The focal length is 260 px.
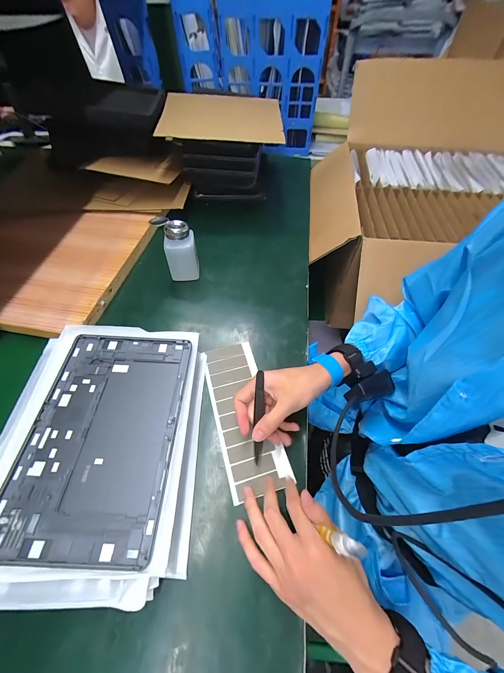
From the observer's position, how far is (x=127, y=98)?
593 mm

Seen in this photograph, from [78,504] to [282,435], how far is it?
23.1cm

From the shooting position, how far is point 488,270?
9.38 inches

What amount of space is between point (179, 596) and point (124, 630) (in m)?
0.057

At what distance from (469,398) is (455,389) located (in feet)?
0.039

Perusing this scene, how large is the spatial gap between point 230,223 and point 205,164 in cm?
12.9

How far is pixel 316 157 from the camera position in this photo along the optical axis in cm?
81.1

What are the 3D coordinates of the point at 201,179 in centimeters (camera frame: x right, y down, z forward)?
(-11.6, -36.1, 60.8)

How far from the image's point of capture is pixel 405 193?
2.072 ft

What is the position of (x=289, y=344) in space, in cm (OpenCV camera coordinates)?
(6.3, 1.4, 44.9)

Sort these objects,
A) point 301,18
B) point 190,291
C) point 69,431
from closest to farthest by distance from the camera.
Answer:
1. point 69,431
2. point 190,291
3. point 301,18

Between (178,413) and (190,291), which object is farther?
(190,291)

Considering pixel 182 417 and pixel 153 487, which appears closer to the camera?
pixel 153 487

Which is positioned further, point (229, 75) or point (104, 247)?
point (229, 75)

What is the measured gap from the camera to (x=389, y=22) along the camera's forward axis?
1.155 m

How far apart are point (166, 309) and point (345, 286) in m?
0.415

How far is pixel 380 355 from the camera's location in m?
0.373

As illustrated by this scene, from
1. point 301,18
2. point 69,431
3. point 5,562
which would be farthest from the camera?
point 301,18

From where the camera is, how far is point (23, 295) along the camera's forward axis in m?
0.464

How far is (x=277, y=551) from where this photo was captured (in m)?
0.260

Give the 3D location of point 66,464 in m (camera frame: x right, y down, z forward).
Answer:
(-0.207, 0.143, 0.295)

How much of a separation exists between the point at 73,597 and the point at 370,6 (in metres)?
2.017

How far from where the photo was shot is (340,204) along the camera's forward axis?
65.7 cm
